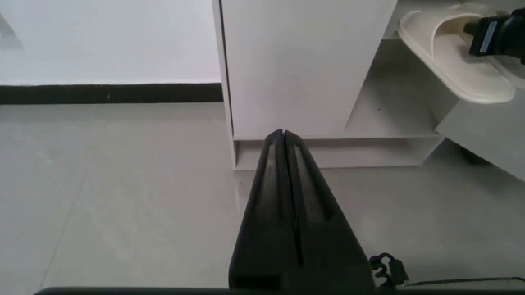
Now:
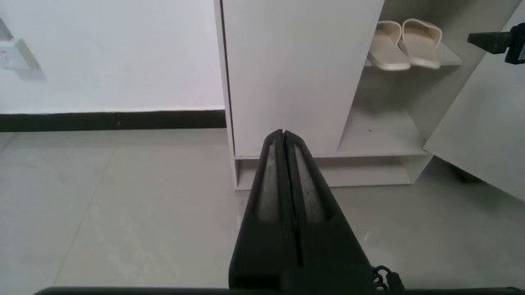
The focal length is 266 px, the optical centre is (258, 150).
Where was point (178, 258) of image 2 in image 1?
[176, 242]
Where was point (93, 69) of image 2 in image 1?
[74, 37]
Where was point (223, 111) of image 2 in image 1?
[220, 86]
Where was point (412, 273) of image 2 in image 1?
[413, 258]
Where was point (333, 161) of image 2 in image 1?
[337, 141]
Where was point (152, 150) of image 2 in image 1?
[146, 126]
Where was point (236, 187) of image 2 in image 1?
[235, 167]
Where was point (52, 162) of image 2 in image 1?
[40, 139]
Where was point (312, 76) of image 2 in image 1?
[322, 52]
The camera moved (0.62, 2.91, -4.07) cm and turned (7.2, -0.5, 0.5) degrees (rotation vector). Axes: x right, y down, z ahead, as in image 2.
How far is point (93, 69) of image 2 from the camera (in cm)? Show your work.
Match in image 1: (74, 37)
Lens distortion: small
Corrected for the turn = (74, 37) rotated by (-7.2, 0.5, -0.5) degrees = (84, 77)
Disparity in x = 84 - 93 = -9 px, too small to triangulate
Estimated depth ≈ 68.5 cm
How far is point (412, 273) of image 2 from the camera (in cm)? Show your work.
Match in image 1: (413, 258)
Lens distortion: small
Corrected for the turn = (413, 258) rotated by (-7.2, 0.5, -0.5) degrees = (427, 298)
Disparity in y = 298 - 273 = 25 px
Pixels from centre = 298 - 150 = 148 px
Depth = (focal length × move down - pixels from centre × move ahead) / disparity = (266 × 2.91 - 148 × (-4.07)) / 25 = (774.06 - (-602.36)) / 25 = 1376.42 / 25 = 55.1 cm
